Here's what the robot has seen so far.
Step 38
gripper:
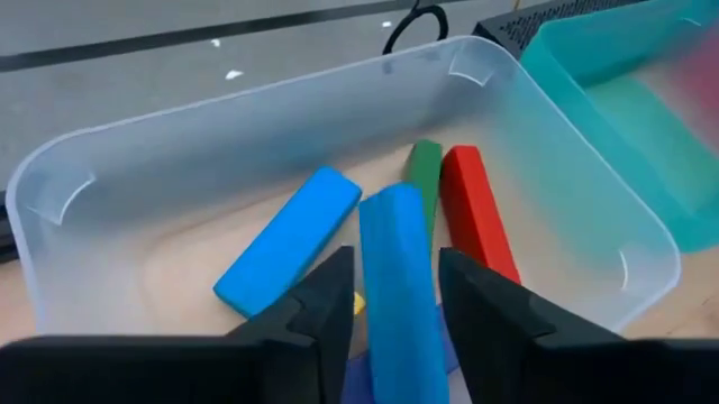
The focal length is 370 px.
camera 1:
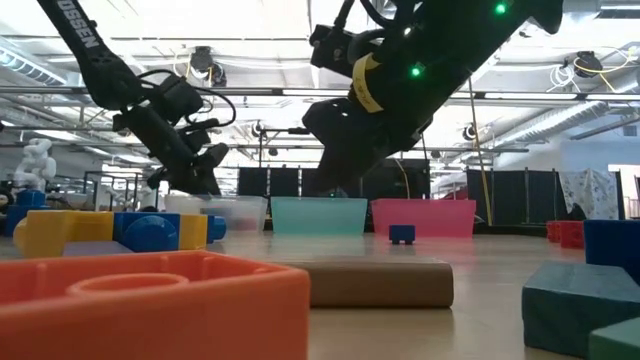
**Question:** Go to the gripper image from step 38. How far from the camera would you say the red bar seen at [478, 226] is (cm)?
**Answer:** 16.9 cm.

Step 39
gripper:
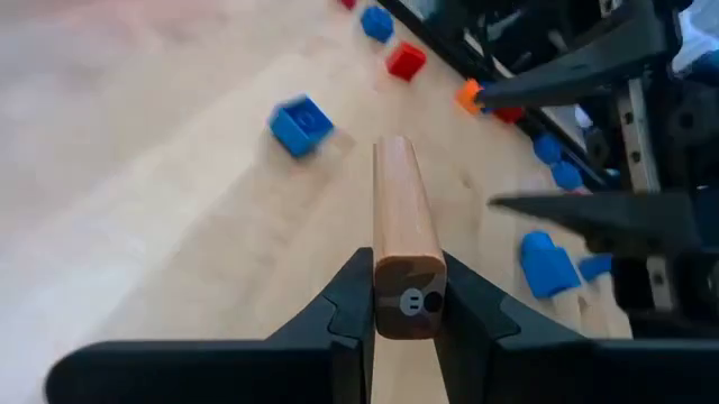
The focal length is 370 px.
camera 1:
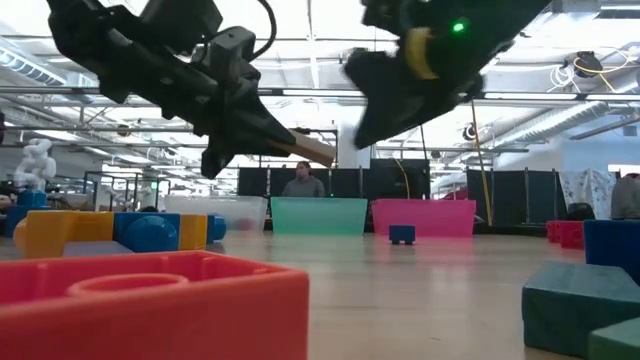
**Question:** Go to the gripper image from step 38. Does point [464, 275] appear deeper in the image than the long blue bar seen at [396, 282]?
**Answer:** No.

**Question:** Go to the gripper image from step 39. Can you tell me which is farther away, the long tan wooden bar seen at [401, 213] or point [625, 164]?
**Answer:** Point [625, 164].

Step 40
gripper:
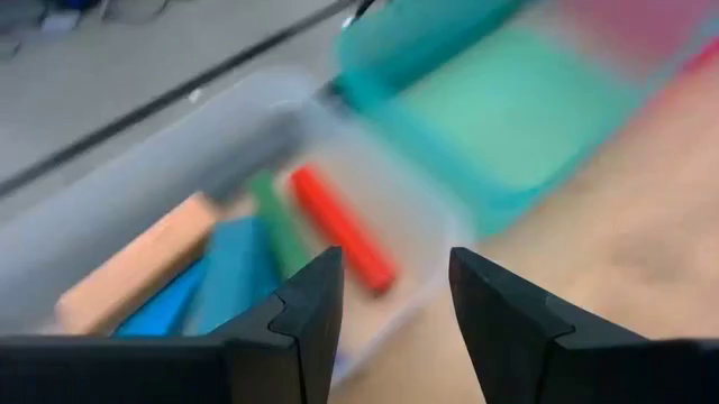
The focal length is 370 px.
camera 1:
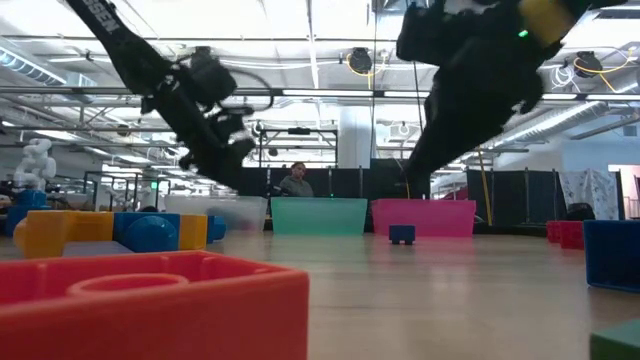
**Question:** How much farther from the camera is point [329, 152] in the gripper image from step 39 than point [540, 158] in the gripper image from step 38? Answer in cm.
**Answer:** 11.6 cm.

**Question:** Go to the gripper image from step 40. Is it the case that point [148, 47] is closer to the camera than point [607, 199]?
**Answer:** No.

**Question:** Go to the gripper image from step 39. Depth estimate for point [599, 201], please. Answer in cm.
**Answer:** 16.2 cm.

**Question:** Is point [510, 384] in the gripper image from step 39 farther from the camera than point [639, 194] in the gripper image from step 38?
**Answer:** No.

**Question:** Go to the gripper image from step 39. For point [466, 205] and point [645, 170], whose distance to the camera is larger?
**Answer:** Point [466, 205].

